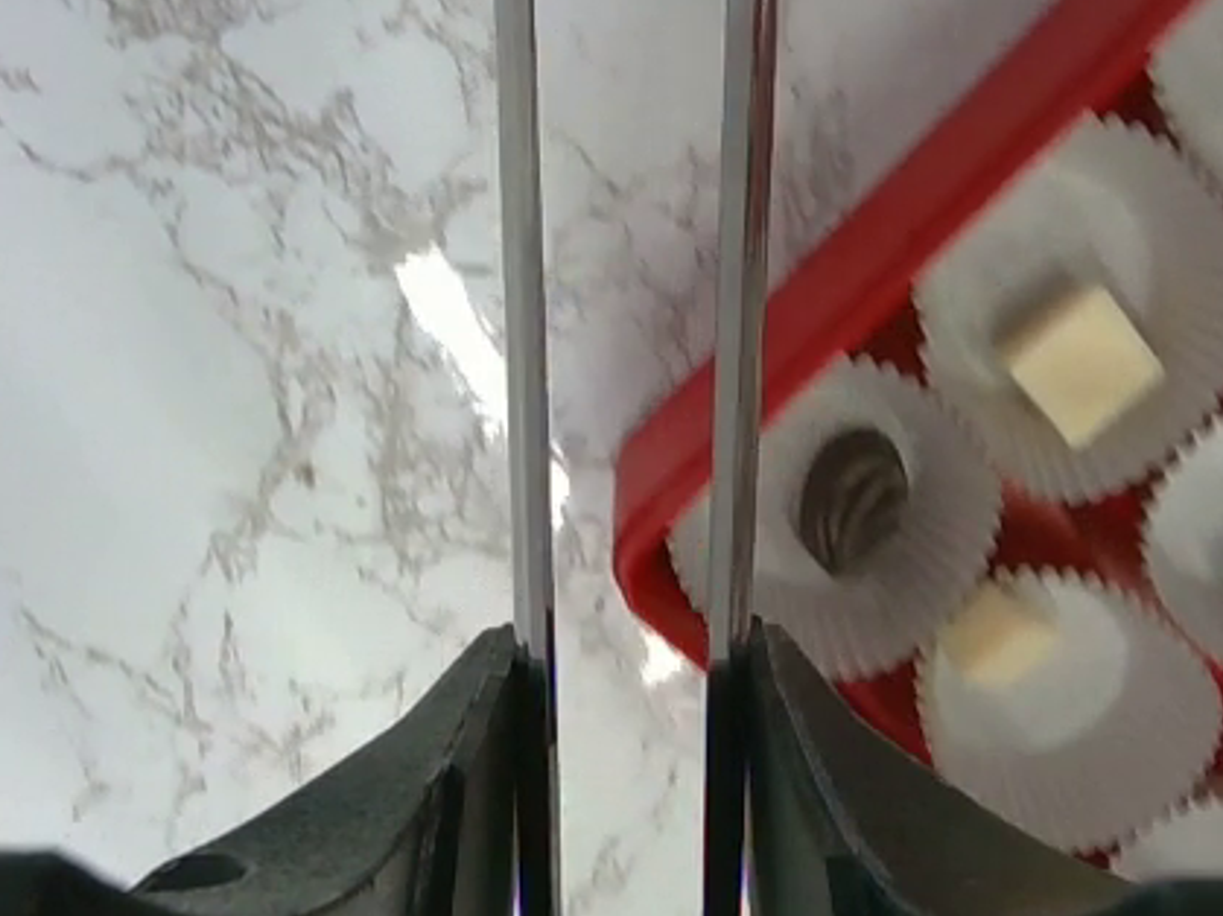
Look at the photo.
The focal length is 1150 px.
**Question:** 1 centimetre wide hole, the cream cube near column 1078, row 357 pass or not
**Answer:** No.

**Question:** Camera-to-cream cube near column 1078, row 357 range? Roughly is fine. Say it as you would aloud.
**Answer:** Twenty-five centimetres.

